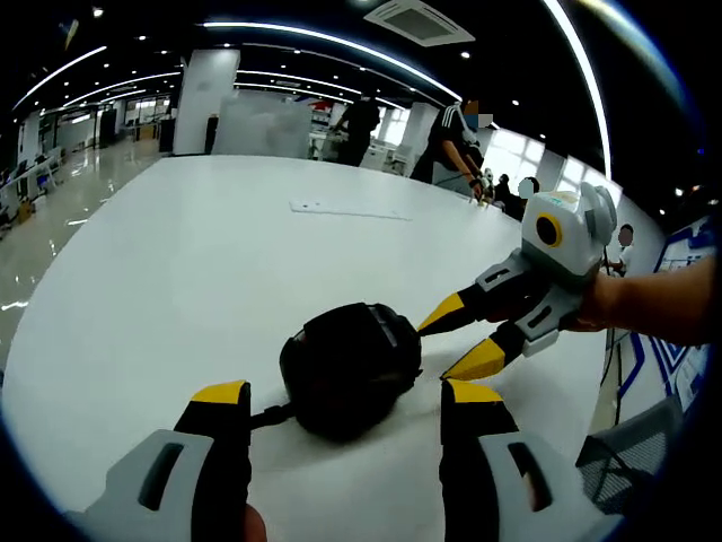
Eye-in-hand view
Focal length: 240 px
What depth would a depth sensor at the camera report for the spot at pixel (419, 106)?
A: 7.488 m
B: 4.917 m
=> B
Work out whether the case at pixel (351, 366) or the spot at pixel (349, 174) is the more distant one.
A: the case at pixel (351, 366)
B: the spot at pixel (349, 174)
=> B
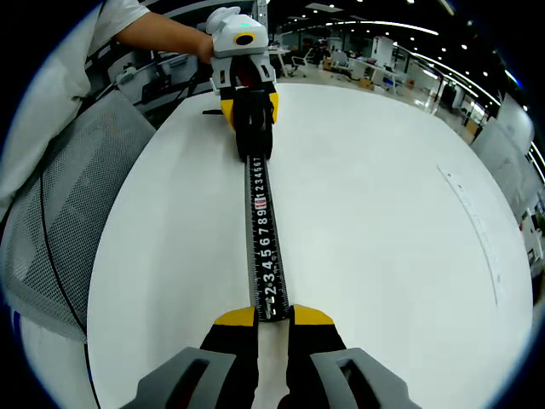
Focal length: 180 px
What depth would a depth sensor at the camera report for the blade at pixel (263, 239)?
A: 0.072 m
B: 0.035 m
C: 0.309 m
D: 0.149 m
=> D
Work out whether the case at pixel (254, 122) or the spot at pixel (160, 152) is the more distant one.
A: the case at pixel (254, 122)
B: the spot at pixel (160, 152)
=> B
